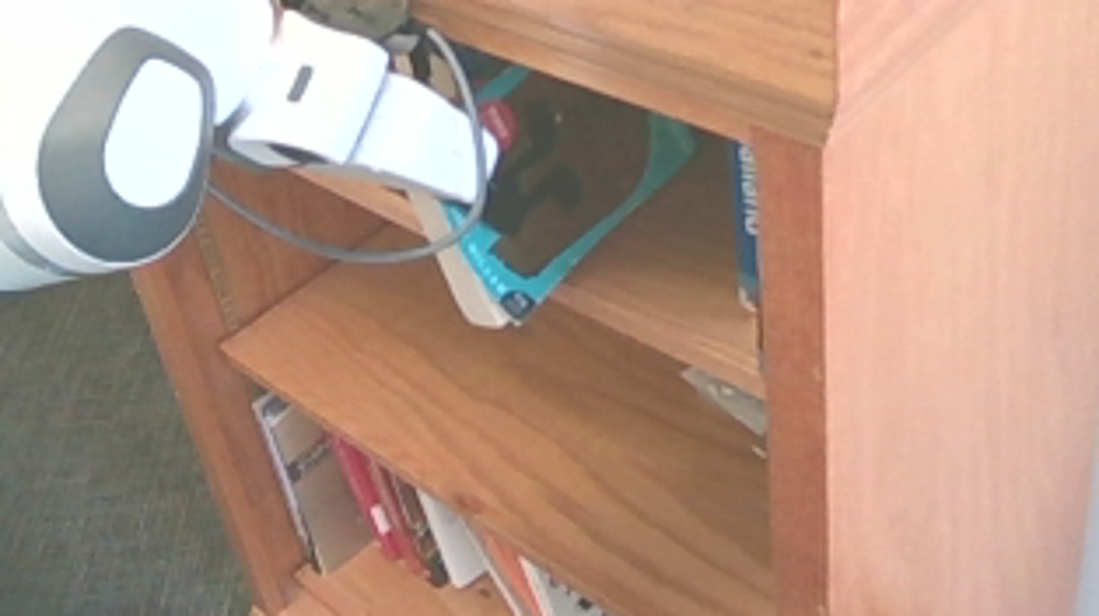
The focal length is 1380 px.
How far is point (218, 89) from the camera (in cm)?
67.9
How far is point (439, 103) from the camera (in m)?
0.698
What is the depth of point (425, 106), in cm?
69.4
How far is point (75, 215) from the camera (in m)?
0.608
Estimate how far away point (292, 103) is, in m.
0.693
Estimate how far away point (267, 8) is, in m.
0.707
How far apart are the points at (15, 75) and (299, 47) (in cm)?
14.4
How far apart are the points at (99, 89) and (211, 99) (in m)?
0.058
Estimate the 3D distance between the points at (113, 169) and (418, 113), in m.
0.156
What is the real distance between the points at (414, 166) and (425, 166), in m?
0.006
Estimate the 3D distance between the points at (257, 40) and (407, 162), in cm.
9.8
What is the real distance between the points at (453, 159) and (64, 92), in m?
0.194
